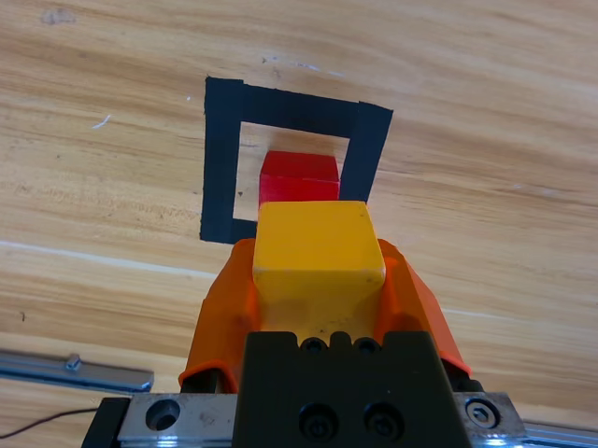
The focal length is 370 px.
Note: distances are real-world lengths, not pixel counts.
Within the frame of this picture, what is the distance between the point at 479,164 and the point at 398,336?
0.165 meters

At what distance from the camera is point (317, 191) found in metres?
0.180

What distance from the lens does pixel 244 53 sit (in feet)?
0.616

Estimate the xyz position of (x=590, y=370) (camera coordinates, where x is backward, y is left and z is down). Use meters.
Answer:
(-0.295, -0.238, 0.113)

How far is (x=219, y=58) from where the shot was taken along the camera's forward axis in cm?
18.9

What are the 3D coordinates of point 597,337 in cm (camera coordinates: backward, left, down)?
(-27.8, -22.9, 8.1)

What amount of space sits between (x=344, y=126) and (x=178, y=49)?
96 mm

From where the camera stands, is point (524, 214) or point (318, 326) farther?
point (524, 214)

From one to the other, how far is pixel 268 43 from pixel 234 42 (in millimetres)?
18

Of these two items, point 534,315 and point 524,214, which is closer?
point 524,214

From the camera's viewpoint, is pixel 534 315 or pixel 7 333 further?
pixel 7 333

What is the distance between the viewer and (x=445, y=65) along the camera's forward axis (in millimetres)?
187

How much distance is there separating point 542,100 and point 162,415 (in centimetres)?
22.6

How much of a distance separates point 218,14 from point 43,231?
18.3 cm

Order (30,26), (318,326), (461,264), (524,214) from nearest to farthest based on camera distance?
(318,326)
(30,26)
(524,214)
(461,264)

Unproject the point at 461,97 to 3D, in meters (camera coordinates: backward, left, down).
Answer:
(-0.195, -0.087, -0.072)

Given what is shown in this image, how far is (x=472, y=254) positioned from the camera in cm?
24.3

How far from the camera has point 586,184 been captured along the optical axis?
0.711 feet

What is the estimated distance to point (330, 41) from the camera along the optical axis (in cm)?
18.4

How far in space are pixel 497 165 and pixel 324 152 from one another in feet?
0.334

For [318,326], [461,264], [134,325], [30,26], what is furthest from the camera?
[134,325]

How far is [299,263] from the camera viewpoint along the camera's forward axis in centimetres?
12.0

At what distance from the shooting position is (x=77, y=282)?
266mm
